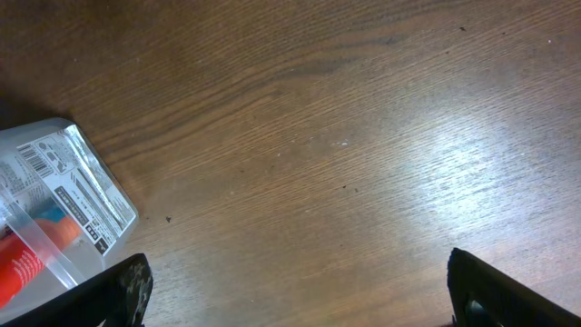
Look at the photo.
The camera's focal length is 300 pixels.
Laterally, the container near (57,178) lies away from the gripper tips by 156 mm left.
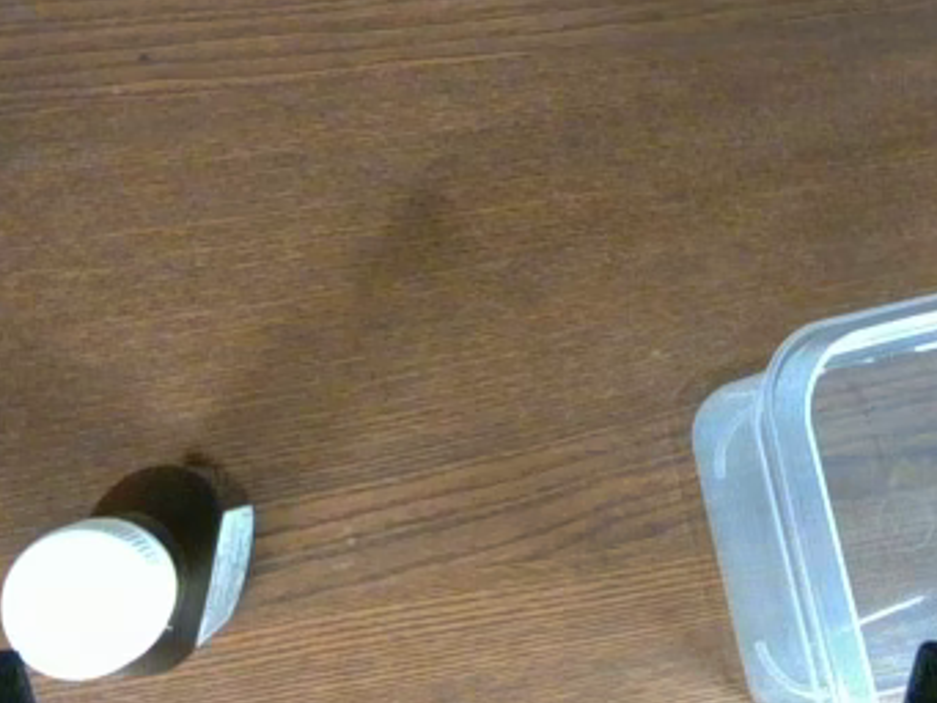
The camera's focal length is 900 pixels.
Laterally, the white cap near (86,600) lies away from the gripper tips by 75 mm left.
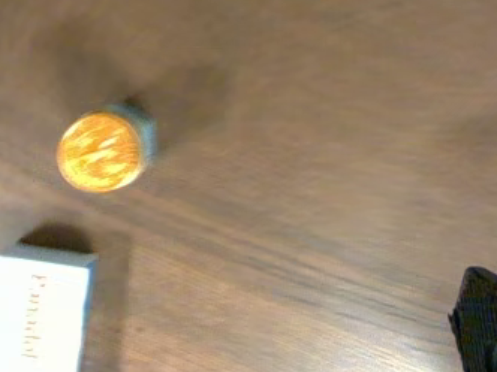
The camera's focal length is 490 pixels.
Laterally, the small gold-lidded jar near (107,145) lies away from the gripper tips by 56 mm left.
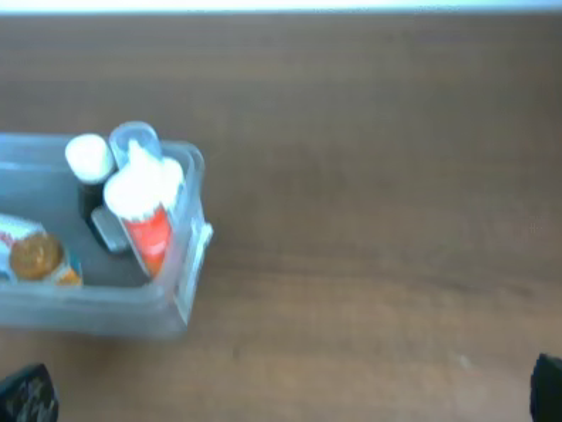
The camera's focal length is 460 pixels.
Laterally, the small bottle near (90,158) lies away from the gripper tips by 135 mm left.
